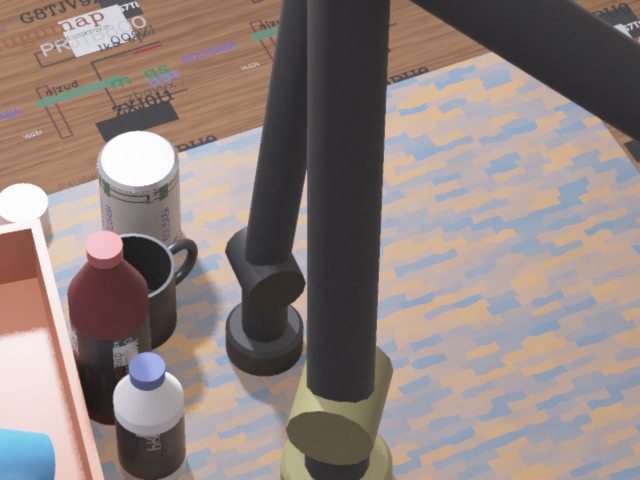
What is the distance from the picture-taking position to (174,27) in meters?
3.18

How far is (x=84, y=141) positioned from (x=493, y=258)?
1052mm

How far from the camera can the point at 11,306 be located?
2.06m

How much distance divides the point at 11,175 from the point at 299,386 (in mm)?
1234

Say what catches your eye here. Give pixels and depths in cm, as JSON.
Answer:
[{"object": "bottle", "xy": [106, 322], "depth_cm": 187.0}, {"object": "cap", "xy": [24, 205], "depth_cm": 210.7}]

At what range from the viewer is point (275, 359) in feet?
6.56

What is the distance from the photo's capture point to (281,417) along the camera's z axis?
199.4 cm

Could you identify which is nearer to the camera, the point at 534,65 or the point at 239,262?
the point at 534,65

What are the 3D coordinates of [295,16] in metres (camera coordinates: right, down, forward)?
(-0.019, -0.170, 1.711)

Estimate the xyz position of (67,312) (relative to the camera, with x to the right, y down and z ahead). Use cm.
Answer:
(-23.2, 6.7, 206.3)

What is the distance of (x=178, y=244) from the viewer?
2029mm

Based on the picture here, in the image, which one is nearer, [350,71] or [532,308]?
[350,71]

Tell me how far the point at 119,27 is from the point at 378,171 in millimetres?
1616

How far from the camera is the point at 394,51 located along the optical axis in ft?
10.38

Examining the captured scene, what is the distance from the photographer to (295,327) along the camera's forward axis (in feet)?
6.61

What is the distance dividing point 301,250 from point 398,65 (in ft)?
3.50

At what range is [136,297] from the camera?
6.156 feet

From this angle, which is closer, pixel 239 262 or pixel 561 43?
pixel 561 43
